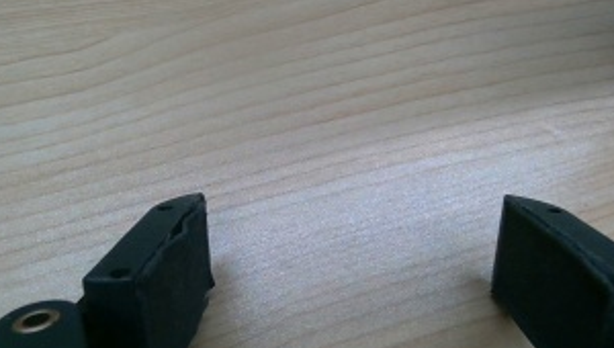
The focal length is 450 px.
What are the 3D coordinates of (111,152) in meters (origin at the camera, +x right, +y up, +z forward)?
(-0.055, 0.006, 0.126)

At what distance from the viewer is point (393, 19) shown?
156mm

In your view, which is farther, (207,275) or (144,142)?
(144,142)

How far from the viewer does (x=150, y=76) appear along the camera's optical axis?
14.2 cm

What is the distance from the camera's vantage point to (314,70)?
0.14 metres

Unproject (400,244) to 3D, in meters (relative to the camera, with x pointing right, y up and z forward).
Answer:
(0.023, -0.018, 0.110)

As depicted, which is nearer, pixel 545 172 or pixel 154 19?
pixel 545 172

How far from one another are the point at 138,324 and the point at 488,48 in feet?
0.45

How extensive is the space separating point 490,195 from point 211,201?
0.07m

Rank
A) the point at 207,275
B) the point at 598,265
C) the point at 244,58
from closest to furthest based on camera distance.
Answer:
the point at 598,265, the point at 207,275, the point at 244,58

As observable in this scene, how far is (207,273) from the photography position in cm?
9.5

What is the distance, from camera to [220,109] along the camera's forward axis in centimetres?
13.4

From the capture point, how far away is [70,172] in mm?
122

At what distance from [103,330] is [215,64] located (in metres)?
0.10

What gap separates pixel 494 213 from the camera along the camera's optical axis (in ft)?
0.38

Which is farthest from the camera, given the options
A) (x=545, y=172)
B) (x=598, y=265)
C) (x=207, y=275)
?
(x=545, y=172)

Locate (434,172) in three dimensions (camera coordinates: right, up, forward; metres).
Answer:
(0.035, 0.000, 0.122)

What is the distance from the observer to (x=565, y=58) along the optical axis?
14.6cm

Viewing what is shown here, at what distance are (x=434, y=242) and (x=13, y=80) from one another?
136 millimetres

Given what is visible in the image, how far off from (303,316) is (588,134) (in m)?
0.10

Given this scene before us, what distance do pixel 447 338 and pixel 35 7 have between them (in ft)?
0.56

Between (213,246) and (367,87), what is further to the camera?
(367,87)

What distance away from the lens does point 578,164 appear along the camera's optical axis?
123 millimetres
